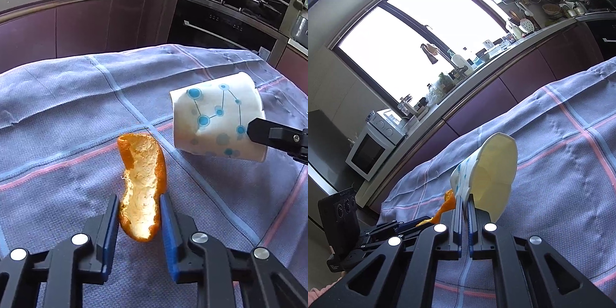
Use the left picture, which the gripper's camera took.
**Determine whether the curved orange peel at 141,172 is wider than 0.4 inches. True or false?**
True.

